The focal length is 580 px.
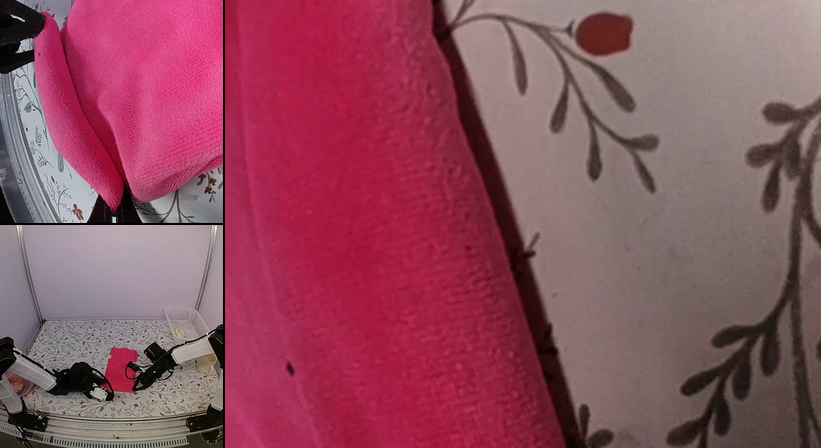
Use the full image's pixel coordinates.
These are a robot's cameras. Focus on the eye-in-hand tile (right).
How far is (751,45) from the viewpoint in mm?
71

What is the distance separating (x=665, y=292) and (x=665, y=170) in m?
0.018

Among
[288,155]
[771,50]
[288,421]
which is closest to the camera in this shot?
[771,50]

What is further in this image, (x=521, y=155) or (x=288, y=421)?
(x=288, y=421)

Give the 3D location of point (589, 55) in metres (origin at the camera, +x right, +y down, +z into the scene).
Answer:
(0.011, -0.026, 0.089)

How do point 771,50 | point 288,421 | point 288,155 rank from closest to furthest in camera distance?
point 771,50 → point 288,155 → point 288,421

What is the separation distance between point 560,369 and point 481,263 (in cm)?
2.4

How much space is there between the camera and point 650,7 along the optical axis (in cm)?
8.0

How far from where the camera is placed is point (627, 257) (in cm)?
8.8

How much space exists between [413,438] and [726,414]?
0.047 metres

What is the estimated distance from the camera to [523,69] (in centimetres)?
9.8

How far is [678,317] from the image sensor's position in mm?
83

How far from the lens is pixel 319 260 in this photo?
0.296 ft

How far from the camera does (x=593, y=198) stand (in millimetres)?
91

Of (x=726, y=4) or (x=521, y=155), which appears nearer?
(x=726, y=4)

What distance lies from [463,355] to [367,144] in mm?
36

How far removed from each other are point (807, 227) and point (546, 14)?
0.054 m

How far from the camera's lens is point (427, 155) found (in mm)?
90

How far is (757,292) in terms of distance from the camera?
74 millimetres

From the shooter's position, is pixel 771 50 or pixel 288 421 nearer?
pixel 771 50

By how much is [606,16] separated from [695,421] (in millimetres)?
62

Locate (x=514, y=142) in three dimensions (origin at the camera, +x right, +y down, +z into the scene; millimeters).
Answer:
(-1, -14, 101)

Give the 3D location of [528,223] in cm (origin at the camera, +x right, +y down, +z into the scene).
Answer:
(0.1, 0.0, 10.1)
